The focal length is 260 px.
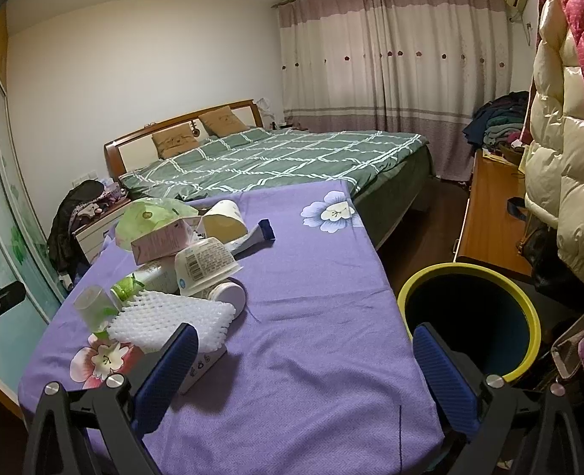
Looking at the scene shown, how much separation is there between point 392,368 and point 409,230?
180.2 cm

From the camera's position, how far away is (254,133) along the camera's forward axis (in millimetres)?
2643

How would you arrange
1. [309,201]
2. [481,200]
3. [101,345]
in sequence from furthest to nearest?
[481,200] → [309,201] → [101,345]

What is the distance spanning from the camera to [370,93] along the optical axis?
2.656m

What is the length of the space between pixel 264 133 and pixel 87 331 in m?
2.696

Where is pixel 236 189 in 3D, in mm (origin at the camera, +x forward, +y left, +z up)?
(1234, 272, 232)

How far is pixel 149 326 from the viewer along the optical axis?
0.749 ft

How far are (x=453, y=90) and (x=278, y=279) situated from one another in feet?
9.427

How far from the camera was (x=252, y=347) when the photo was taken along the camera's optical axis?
0.827 ft

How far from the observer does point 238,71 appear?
8.911 feet

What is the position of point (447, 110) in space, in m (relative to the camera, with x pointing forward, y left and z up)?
(2.167, -1.614, 1.378)

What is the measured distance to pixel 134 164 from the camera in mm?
2080

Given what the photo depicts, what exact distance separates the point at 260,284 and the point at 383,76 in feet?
9.985

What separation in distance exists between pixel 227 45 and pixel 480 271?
3.398 meters

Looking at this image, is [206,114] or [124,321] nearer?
[124,321]

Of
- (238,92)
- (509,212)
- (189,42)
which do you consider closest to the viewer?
(509,212)

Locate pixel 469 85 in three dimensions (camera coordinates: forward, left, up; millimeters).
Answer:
(1878, -1787, 1616)

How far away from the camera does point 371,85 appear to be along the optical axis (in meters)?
2.598

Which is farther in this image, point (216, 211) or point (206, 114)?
point (206, 114)

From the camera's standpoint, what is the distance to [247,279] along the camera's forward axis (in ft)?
1.169

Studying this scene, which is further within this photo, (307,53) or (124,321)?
(307,53)

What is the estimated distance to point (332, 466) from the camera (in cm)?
13.6

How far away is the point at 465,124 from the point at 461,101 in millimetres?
250
